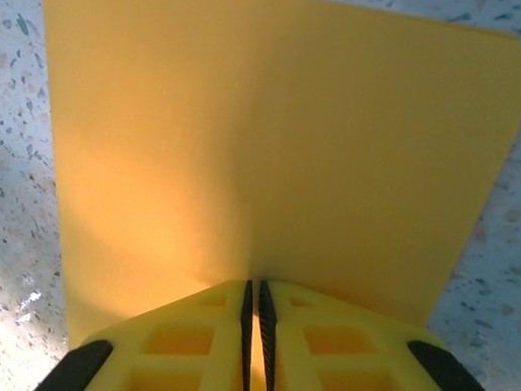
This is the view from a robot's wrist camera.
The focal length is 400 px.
Does the extended centerline of the gripper come within 2.8 cm of the sheet at (281, 128)?
nope

